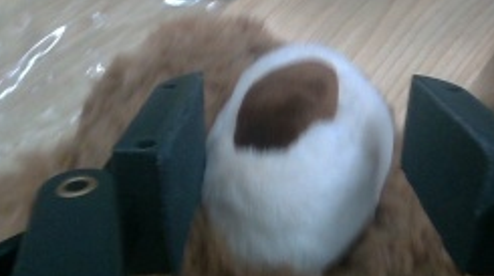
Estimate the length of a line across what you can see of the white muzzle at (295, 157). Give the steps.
True size ~ 4.5 cm
Edge pixels: (215, 125), (379, 191)
Apparent size = sqrt((379 - 215)**2 + (191 - 125)**2) = 177 px
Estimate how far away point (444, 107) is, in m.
0.088
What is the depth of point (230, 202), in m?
0.100
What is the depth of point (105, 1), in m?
0.296
